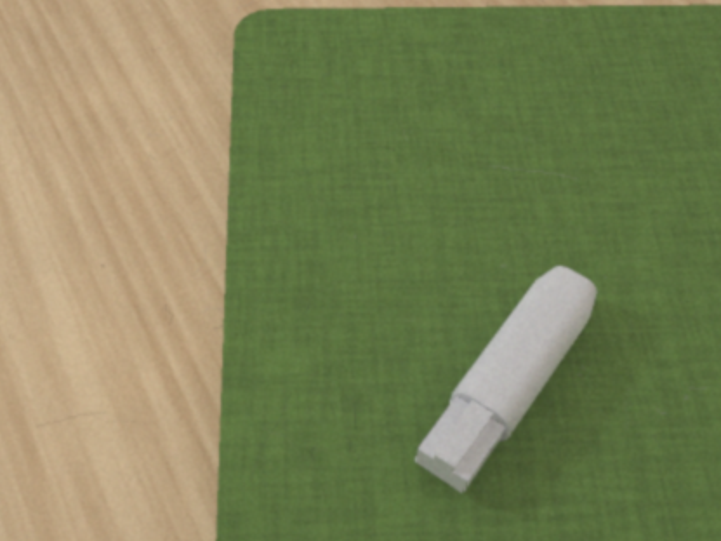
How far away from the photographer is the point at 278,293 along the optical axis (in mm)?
218

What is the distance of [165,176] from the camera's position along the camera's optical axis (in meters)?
0.239

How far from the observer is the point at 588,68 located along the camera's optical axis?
26.7 cm

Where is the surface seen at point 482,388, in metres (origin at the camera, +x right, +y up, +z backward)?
(0.025, -0.024, -0.192)

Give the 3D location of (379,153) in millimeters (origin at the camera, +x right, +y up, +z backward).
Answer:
(5, 31, -245)

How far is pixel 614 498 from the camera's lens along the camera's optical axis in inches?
7.65

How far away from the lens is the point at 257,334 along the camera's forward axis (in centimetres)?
21.1

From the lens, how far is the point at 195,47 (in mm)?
267

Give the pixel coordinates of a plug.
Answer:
(508, 376)

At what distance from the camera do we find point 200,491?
191 mm

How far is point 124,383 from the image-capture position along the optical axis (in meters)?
0.204
